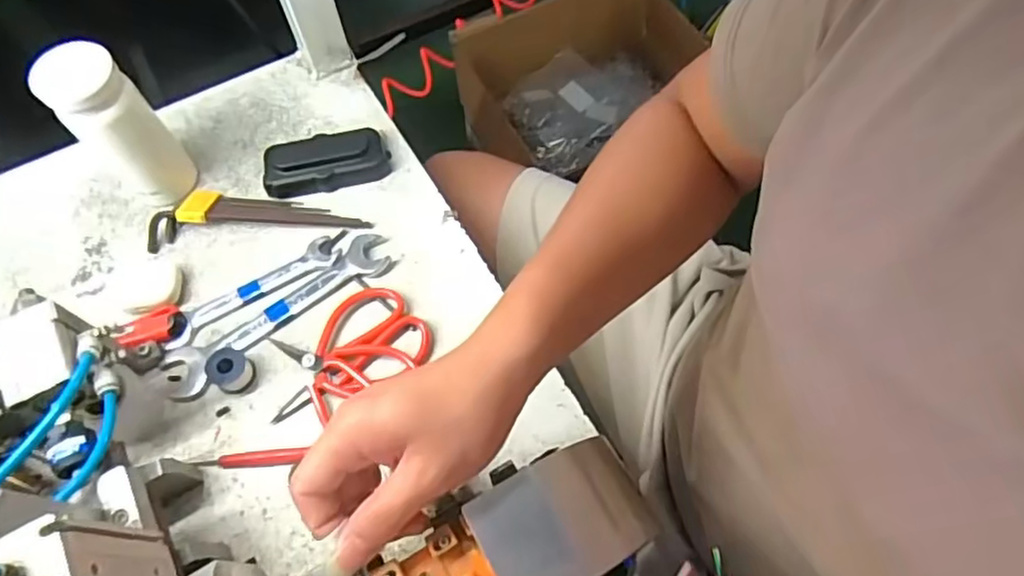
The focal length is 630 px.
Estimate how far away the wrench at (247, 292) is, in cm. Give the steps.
Opposite edges: (171, 331), (342, 238)
Real size parallel to the image plane ≈ 16.0 cm
Size in pixels = √((342 - 171)² + (331 - 238)²) = 195 px
Depth = focal length · real size / size in pixels = 630 · 16.0 / 195 = 51.7 cm
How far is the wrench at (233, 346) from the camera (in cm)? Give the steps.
Opposite edges: (167, 396), (393, 259)
Real size parallel to the image plane ≈ 21.3 cm
Size in pixels = √((393 - 167)² + (396 - 259)²) = 264 px
Depth = focal length · real size / size in pixels = 630 · 21.3 / 264 = 50.8 cm
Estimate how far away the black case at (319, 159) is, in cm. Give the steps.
Opposite edges: (264, 173), (390, 152)
Real size parallel to the image plane ≈ 11.4 cm
Size in pixels = √((390 - 264)² + (173 - 152)²) = 128 px
Depth = focal length · real size / size in pixels = 630 · 11.4 / 128 = 56.1 cm
